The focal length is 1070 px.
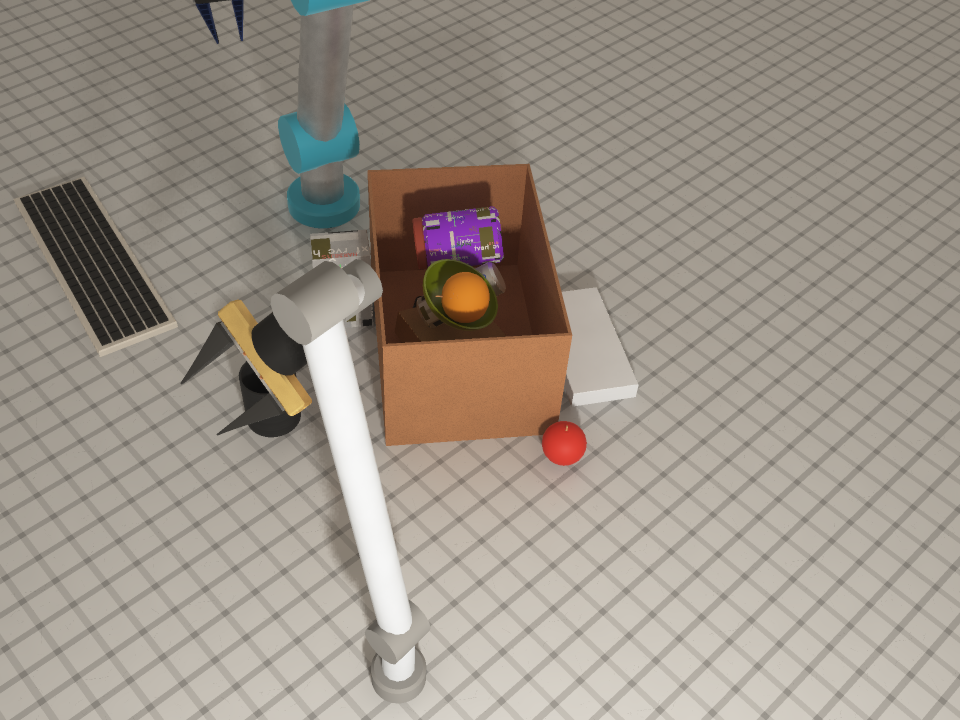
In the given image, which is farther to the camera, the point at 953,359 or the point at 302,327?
the point at 953,359

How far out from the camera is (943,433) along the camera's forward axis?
1662mm

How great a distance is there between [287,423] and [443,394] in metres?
0.248

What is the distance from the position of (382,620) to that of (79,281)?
2.955 feet

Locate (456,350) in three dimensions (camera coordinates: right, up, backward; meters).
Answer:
(-0.032, 0.013, -1.456)

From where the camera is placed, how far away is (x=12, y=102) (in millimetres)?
2124

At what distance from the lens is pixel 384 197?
5.648 feet

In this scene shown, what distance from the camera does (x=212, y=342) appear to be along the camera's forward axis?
4.131 feet

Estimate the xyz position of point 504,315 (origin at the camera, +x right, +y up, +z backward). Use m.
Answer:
(0.041, 0.075, -1.786)

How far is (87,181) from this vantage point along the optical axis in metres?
1.953

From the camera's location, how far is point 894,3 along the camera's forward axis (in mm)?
2550

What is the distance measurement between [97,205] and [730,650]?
4.304 ft

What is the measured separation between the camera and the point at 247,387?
1.593 m

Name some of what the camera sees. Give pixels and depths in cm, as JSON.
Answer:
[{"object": "keyboard", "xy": [94, 266], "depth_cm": 179.9}]

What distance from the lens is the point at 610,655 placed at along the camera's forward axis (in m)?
1.385

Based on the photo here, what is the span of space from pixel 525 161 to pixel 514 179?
0.360 meters

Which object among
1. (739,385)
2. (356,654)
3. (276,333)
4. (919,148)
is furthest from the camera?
(919,148)

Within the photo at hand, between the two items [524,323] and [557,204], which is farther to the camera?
[557,204]
